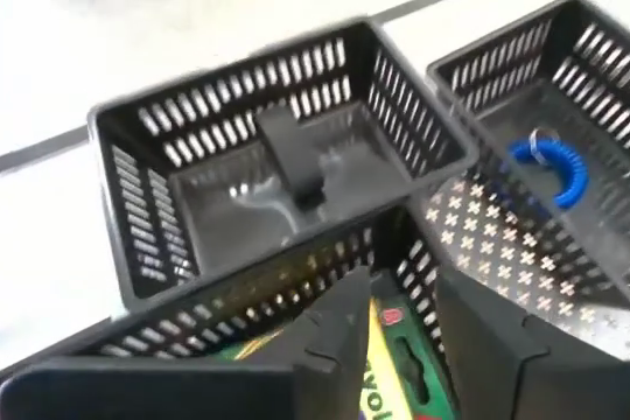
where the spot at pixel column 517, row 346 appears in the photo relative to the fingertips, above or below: below
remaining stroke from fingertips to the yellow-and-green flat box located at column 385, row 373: 0.03 metres
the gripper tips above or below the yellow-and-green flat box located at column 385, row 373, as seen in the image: above
